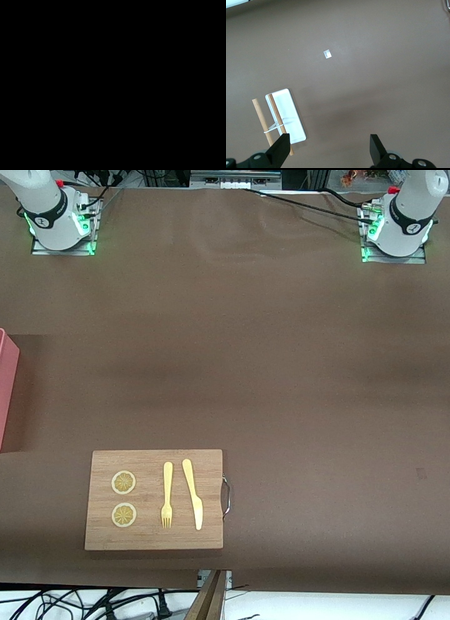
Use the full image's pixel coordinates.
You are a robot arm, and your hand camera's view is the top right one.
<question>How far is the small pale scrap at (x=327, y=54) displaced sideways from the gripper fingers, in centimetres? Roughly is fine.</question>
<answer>left 4</answer>
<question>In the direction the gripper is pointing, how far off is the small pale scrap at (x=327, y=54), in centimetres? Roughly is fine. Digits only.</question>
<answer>41</answer>
